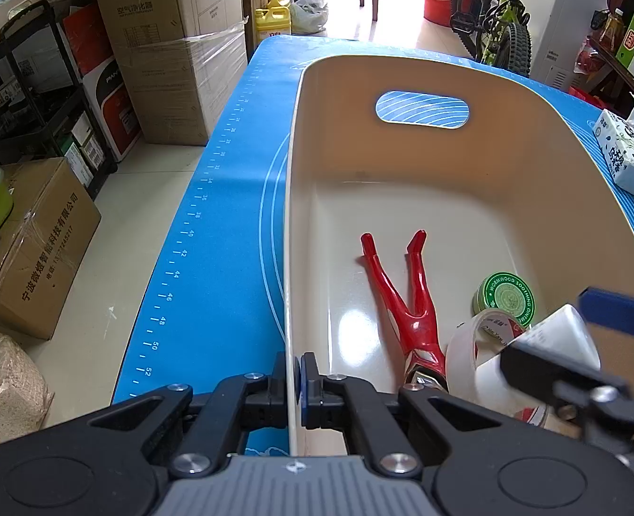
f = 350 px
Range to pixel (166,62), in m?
It's roughly 0.764 metres from the lens.
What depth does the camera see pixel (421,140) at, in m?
Depth: 0.283 metres.
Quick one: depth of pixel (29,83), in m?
0.669 metres or so.
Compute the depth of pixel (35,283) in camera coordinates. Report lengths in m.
Close to 0.602 metres.
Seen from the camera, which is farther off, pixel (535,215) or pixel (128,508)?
That's pixel (535,215).
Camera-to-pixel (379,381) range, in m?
About 0.216 metres.
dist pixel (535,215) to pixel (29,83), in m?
About 1.186 metres apart.
